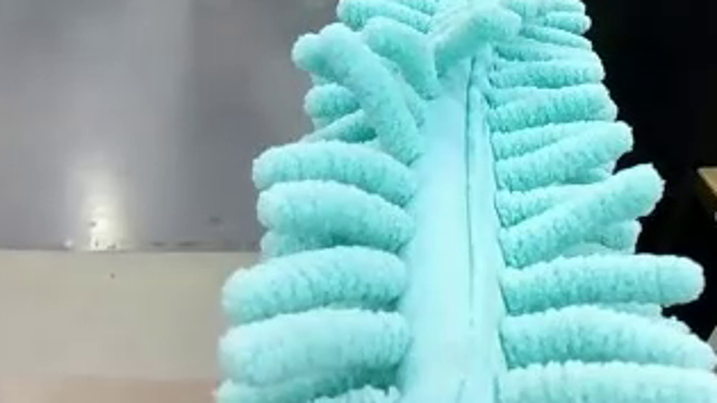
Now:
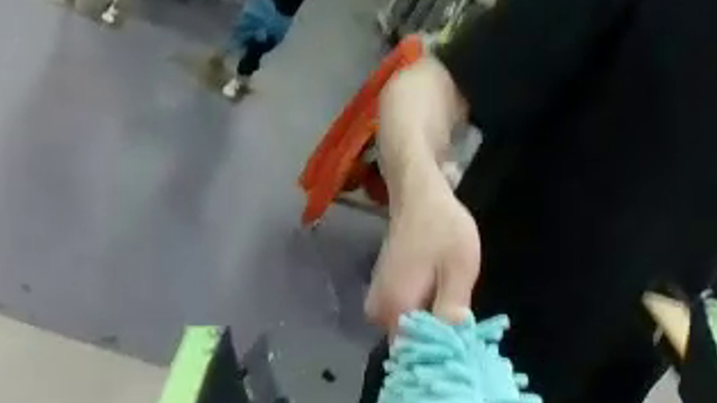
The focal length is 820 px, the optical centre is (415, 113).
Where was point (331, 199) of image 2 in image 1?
hidden
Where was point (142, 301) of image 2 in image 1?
hidden
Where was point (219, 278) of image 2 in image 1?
hidden
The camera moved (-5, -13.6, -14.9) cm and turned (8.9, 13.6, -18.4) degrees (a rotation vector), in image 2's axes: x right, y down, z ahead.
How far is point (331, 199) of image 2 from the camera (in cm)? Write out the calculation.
In image 1: hidden, so can't triangulate
Estimated depth: about 281.5 cm
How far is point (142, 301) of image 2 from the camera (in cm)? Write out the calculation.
In image 1: hidden, so can't triangulate
Estimated depth: about 212.4 cm
